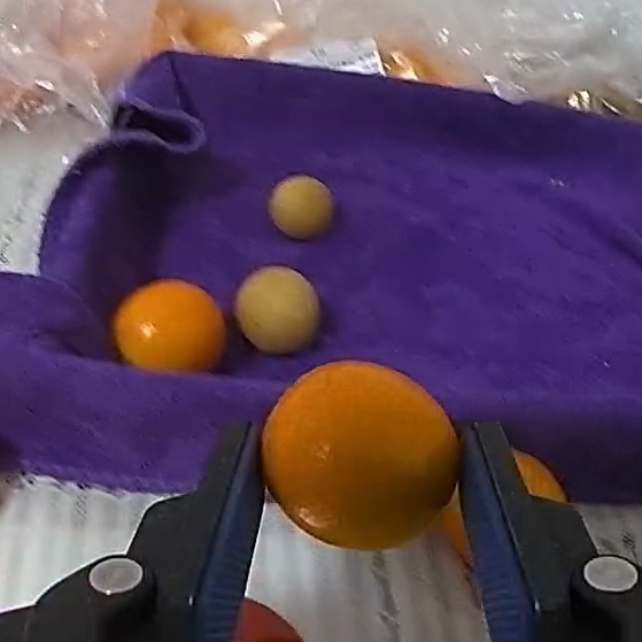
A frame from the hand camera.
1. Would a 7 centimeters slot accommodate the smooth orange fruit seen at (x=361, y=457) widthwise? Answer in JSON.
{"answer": true}
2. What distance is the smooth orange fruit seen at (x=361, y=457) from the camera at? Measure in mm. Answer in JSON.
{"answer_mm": 105}
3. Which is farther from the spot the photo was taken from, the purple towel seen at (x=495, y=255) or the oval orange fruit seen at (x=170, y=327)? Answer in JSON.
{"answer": "purple towel"}
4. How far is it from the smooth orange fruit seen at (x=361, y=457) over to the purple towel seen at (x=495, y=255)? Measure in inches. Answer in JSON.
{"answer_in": 7.8}
